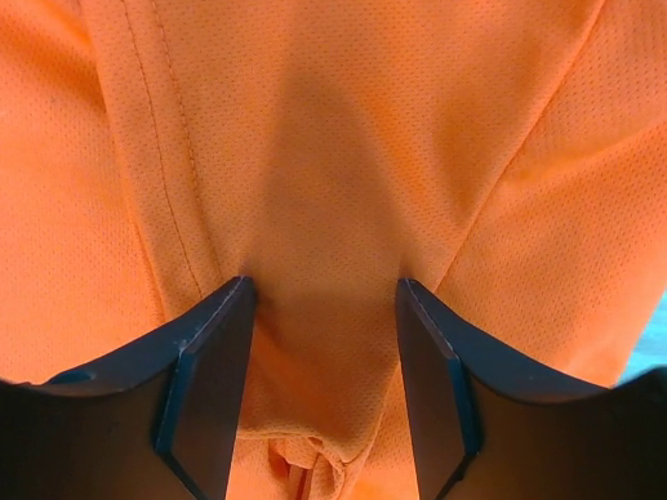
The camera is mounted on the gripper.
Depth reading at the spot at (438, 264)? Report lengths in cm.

14.5 centimeters

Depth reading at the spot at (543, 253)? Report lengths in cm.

14.5 centimeters

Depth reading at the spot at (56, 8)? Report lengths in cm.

11.8 centimeters

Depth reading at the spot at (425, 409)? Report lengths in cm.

10.4 centimeters

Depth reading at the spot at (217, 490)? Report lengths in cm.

10.7 centimeters

